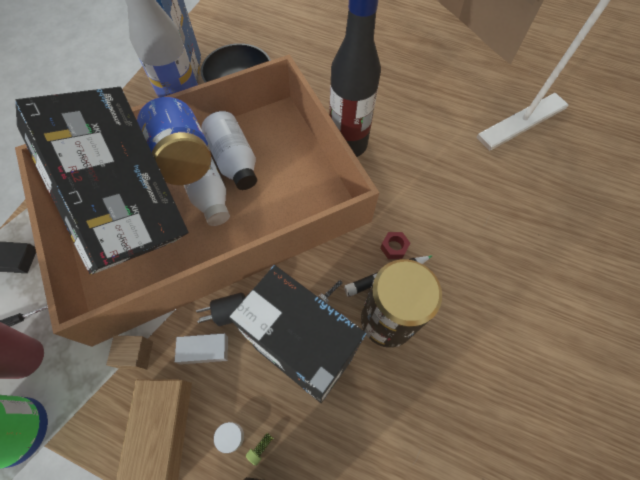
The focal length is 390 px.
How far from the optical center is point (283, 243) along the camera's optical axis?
18.40 inches

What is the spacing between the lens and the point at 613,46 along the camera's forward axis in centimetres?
68.7

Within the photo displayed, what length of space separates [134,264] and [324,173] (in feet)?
0.930

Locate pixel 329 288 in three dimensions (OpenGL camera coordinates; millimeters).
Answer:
(12, -61, -498)

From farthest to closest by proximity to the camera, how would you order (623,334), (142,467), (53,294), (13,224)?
(13,224) > (623,334) > (53,294) > (142,467)

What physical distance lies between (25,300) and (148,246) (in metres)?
0.219

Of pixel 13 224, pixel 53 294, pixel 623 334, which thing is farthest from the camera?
pixel 13 224

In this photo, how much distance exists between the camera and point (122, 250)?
1.278ft

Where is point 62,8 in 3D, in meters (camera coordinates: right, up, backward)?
(-1.072, 0.964, -1.638)

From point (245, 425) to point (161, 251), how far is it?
24.1 centimetres

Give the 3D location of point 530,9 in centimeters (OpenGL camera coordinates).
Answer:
(28.0, 30.7, -52.3)

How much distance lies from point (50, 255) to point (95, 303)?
3.04 inches

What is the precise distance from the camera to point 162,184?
42.5cm

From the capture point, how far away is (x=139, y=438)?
39.2 centimetres

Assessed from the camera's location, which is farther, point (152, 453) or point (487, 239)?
point (487, 239)

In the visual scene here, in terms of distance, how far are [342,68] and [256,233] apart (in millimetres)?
231

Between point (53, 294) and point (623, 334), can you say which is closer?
point (53, 294)

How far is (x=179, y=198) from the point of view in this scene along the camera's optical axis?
549 mm

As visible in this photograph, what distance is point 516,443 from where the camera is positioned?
42.6 cm

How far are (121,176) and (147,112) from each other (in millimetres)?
104

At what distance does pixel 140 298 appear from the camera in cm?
41.9

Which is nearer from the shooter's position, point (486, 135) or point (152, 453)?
point (152, 453)

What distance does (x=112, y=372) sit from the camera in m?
0.454
